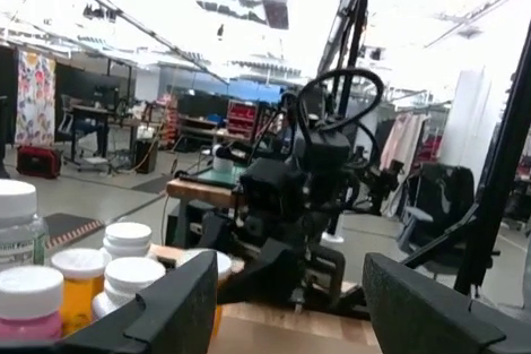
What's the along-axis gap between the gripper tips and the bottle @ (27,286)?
0.09 m

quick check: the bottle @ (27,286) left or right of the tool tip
left

